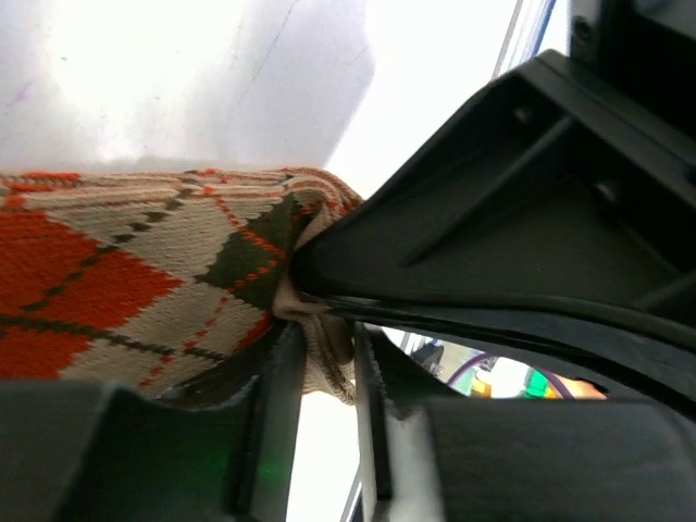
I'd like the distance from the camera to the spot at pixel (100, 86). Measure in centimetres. It's about 7.3 centimetres away.
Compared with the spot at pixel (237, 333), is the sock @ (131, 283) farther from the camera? no
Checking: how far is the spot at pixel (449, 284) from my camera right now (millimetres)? Roughly 95 millimetres from the viewpoint.
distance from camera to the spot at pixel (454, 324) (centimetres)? About 10.4 centimetres from the camera.
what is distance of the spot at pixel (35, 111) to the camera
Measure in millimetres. Approximately 66 millimetres.
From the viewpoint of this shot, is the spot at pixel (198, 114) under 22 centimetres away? yes
